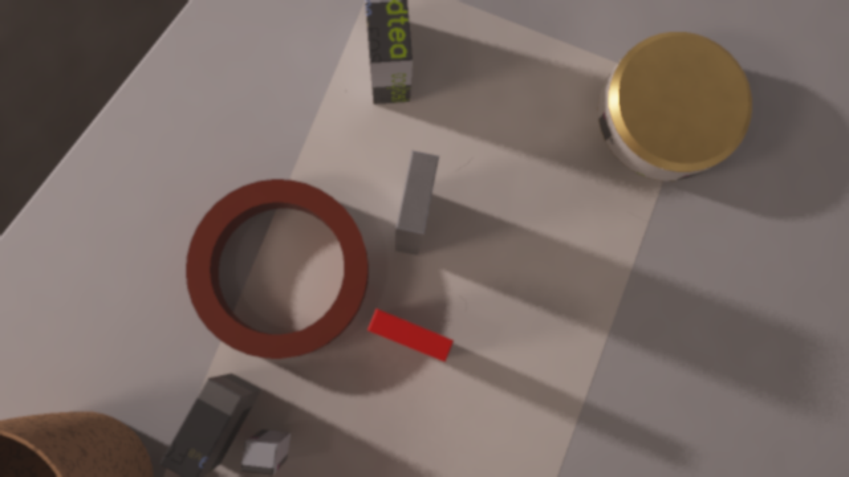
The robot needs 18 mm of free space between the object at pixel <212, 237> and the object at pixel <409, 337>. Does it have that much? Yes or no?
no

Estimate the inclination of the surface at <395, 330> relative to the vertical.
90°

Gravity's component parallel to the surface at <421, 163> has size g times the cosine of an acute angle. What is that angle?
90°

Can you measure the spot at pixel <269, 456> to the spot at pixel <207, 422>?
37 mm

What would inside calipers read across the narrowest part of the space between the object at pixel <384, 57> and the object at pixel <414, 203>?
54 mm

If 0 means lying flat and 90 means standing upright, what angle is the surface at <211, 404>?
0°

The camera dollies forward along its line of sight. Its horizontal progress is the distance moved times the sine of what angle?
7°

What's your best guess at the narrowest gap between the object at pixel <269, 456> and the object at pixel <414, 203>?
123 mm

